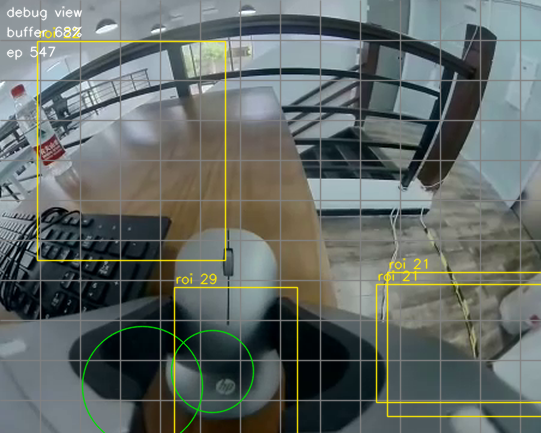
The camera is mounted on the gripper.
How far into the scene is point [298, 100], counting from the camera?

1993 millimetres.

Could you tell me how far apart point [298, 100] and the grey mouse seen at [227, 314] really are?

2421 millimetres.

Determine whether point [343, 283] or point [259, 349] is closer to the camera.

Point [259, 349].

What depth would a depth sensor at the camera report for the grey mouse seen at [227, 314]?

78 millimetres.

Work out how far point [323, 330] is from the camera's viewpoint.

62 millimetres.

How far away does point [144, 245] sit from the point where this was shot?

112 millimetres.

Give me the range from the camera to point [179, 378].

66 millimetres.

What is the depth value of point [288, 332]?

79 millimetres.

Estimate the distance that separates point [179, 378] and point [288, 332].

60 millimetres.

